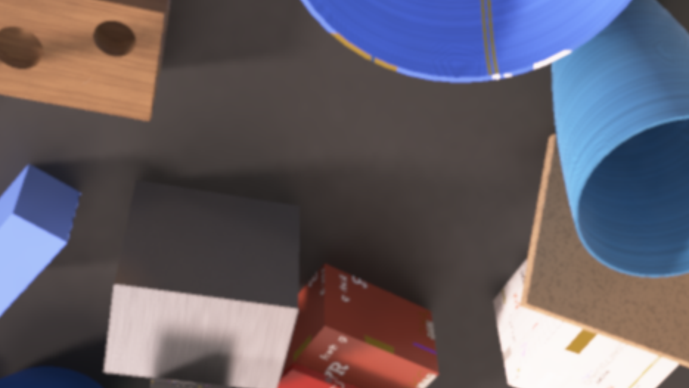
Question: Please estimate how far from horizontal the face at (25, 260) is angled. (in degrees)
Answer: 0

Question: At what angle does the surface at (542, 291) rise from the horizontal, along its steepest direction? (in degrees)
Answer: 57

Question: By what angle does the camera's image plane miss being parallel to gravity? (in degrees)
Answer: 52

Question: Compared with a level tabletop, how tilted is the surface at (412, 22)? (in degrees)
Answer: 68

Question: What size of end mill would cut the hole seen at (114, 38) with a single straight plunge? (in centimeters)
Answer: 2

